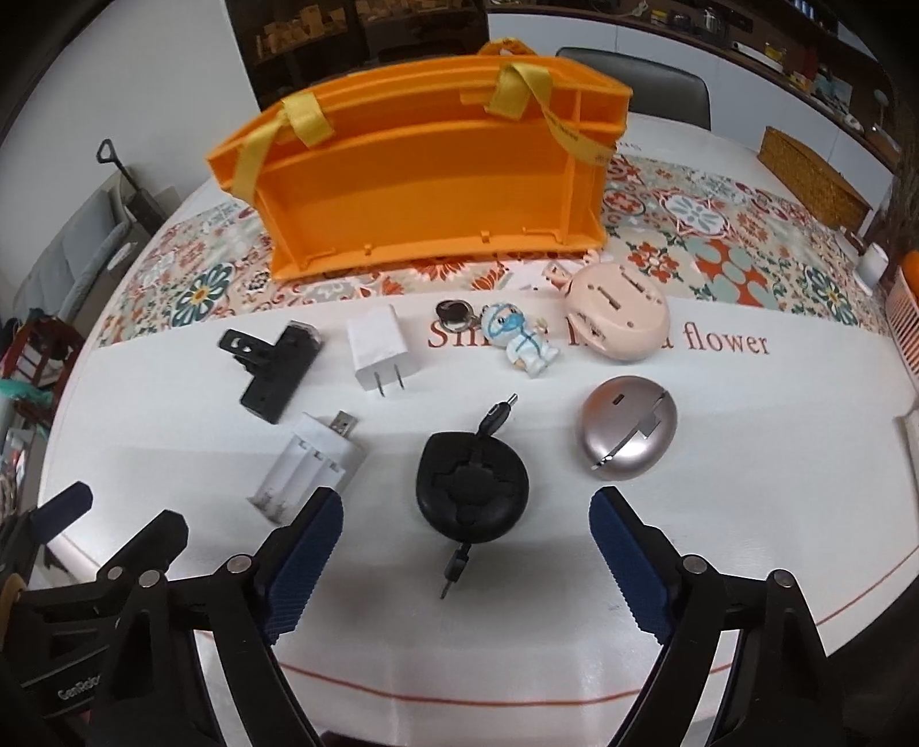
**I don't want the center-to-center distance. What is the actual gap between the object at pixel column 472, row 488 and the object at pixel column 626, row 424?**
0.03 m

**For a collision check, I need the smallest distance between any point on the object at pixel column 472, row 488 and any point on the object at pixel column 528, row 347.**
0.03 m

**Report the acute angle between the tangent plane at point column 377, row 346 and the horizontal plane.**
4 deg

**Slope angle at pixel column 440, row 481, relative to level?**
5 deg

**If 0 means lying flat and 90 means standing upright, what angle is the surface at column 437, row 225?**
89 deg

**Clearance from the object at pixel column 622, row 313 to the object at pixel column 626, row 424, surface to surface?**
0.02 m

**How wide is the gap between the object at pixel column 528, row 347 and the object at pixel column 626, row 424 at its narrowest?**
0.03 m

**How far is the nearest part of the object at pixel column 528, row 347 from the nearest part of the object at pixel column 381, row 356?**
0.04 m

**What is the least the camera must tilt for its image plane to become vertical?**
57 deg

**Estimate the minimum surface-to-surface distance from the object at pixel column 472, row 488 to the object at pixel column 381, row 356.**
0.05 m

